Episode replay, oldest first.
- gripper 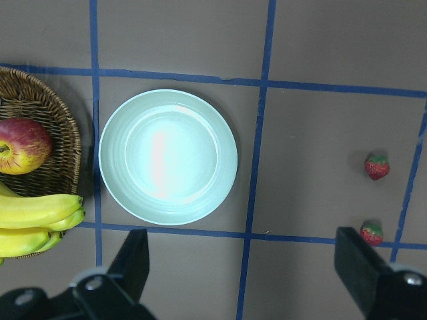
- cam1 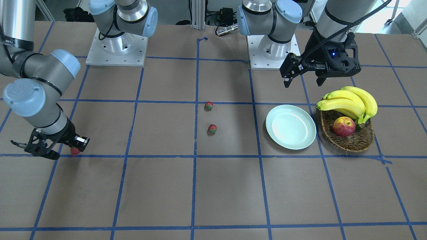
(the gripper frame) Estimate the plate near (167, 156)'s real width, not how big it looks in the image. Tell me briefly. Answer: Best guess: 0.197 m.
